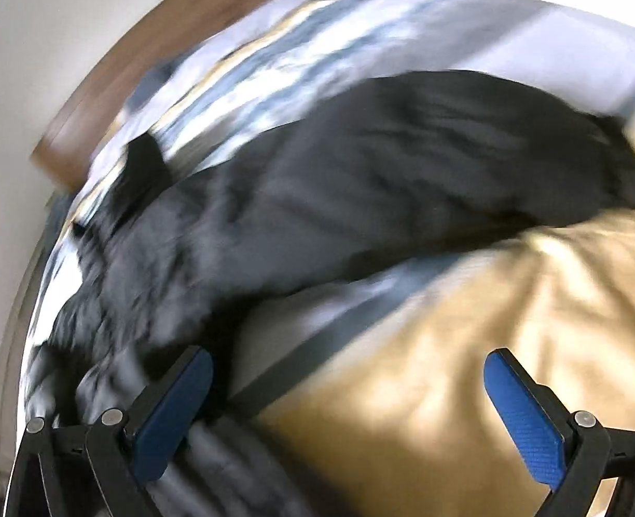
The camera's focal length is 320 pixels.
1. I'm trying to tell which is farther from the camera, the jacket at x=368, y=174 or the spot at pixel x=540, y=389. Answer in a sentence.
As for the jacket at x=368, y=174 and the spot at pixel x=540, y=389, the farther away is the jacket at x=368, y=174.
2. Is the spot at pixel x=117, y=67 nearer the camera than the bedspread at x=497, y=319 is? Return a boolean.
false
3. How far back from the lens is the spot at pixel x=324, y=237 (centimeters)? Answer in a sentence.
The camera sees the spot at pixel x=324, y=237 at a depth of 18.7 cm.
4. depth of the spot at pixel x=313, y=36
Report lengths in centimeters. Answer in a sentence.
The depth of the spot at pixel x=313, y=36 is 67.0 cm.
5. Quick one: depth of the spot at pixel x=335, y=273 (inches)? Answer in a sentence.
In this image, the depth of the spot at pixel x=335, y=273 is roughly 7.3 in.
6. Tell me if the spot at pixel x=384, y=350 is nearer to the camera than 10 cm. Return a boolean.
false
